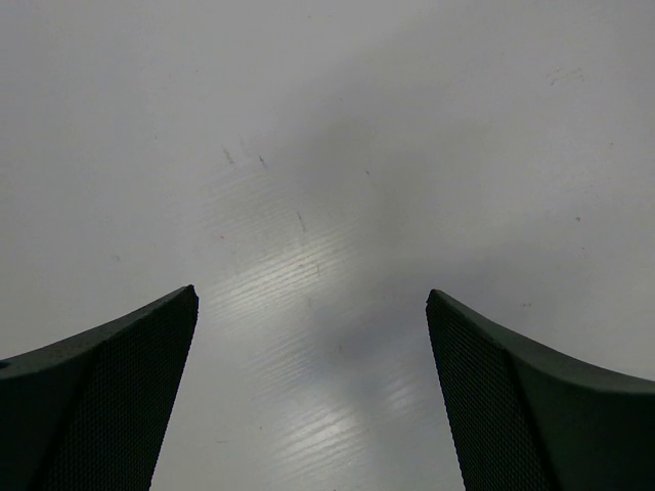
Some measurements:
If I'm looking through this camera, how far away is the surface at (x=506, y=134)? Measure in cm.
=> about 31.1 cm
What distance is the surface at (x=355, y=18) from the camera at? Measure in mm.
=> about 327 mm
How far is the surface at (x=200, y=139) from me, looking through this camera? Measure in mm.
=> about 327 mm
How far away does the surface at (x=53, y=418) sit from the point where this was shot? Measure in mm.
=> about 72 mm
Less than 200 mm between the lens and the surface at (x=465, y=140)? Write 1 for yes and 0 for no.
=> 0
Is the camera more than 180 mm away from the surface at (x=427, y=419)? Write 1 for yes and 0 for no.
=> 1
